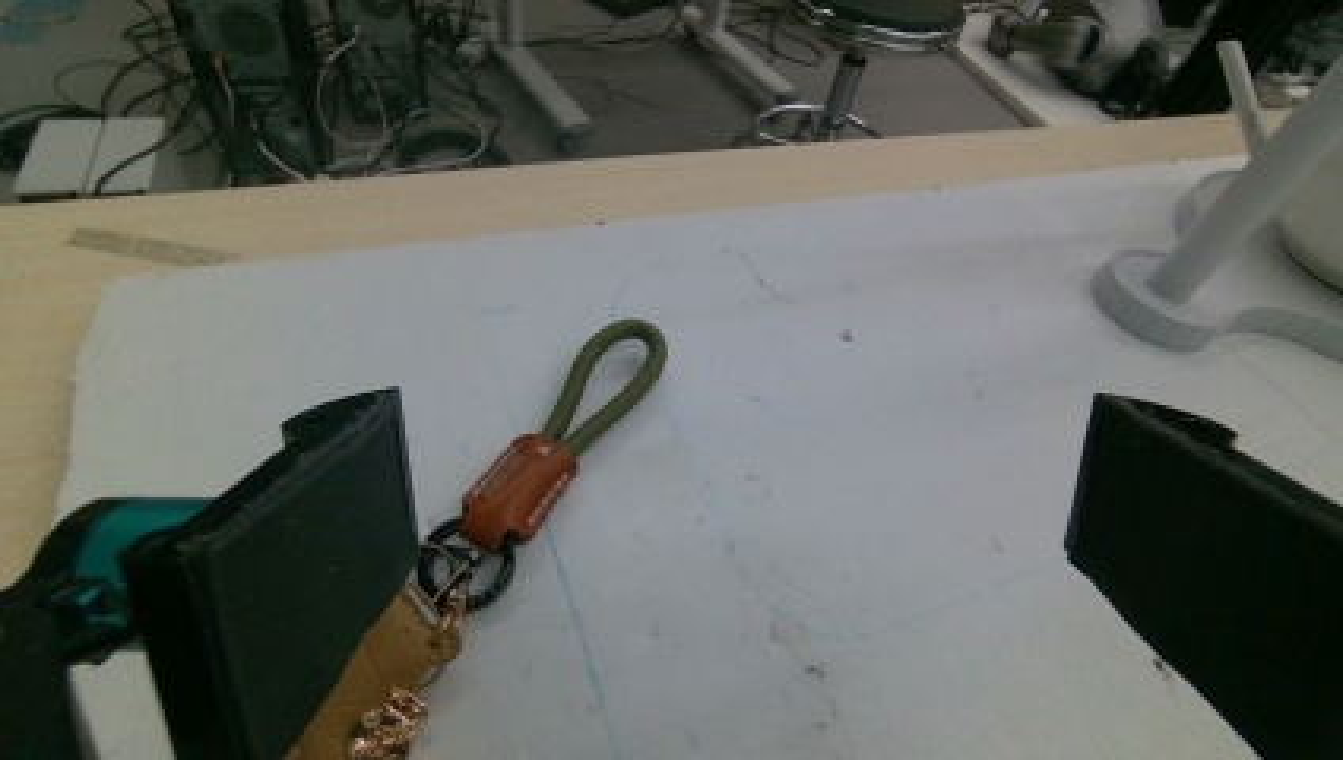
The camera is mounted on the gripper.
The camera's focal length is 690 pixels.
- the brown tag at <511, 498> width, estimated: 2.3cm
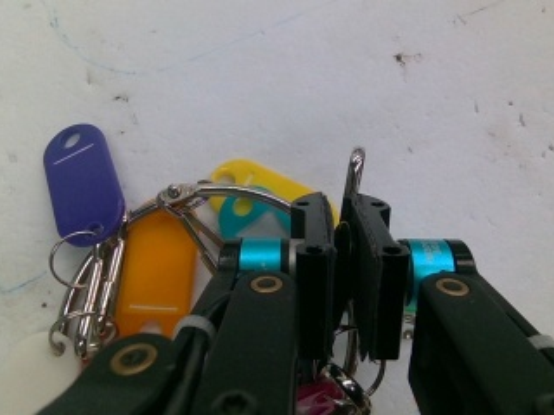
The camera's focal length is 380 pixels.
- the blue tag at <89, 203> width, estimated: 2.1cm
